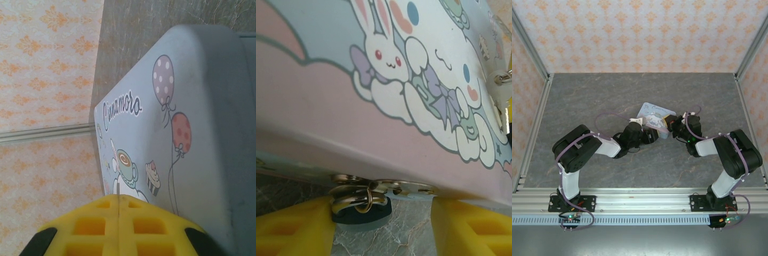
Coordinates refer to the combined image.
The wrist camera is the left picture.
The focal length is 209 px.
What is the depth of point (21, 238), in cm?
67.3
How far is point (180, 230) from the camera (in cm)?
6.2
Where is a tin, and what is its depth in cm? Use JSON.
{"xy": [187, 133], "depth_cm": 6.4}
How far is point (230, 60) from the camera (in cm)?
5.6
